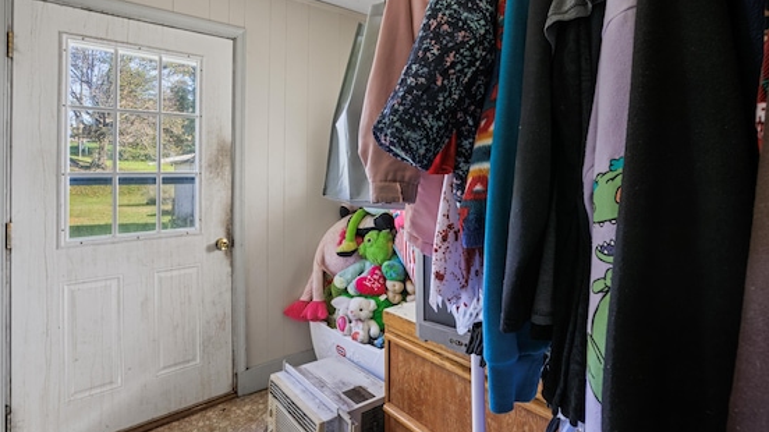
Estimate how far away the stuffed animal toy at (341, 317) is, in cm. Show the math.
Opposite edges: (344, 295), (343, 334)
Actual span ≈ 20.9 cm
Span in the image = √((344 - 343)² + (334 - 295)²) = 39 px
Focal length ≈ 400 px
Depth = focal length × actual span / span in the image = 400 × 20.9 / 39 = 214.4 cm
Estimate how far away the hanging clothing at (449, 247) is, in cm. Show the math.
Opposite edges: (454, 180), (454, 321)
Actual span ≈ 24.5 cm
Span in the image = 321 - 180 = 141 px
Depth = focal length × actual span / span in the image = 400 × 24.5 / 141 = 69.5 cm
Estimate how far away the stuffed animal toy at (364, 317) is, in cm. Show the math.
Opposite edges: (361, 296), (366, 343)
Actual span ≈ 23.9 cm
Span in the image = √((366 - 361)² + (343 - 296)²) = 47 px
Depth = focal length × actual span / span in the image = 400 × 23.9 / 47 = 203.4 cm
